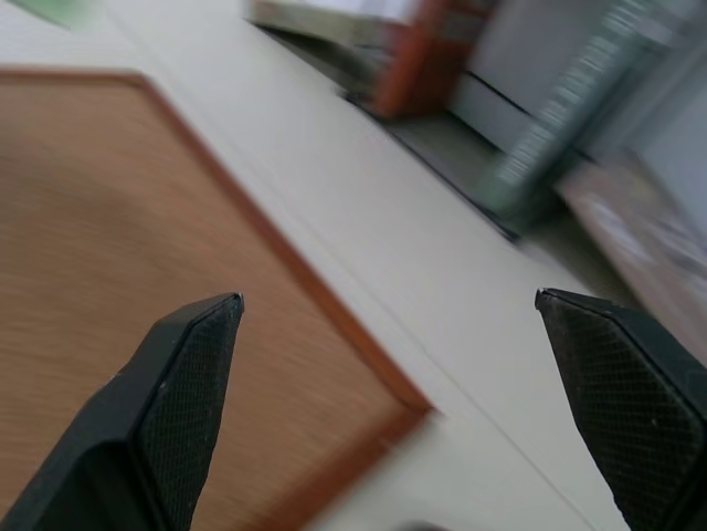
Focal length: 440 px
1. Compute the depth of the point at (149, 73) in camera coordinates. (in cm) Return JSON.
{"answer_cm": 42.3}
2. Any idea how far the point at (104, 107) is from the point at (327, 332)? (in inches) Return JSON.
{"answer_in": 10.1}
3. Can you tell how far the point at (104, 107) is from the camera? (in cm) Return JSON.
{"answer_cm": 34.1}
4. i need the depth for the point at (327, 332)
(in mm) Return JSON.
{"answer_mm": 267}
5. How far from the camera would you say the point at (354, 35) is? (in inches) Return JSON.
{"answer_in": 20.6}
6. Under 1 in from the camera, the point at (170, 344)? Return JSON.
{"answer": false}
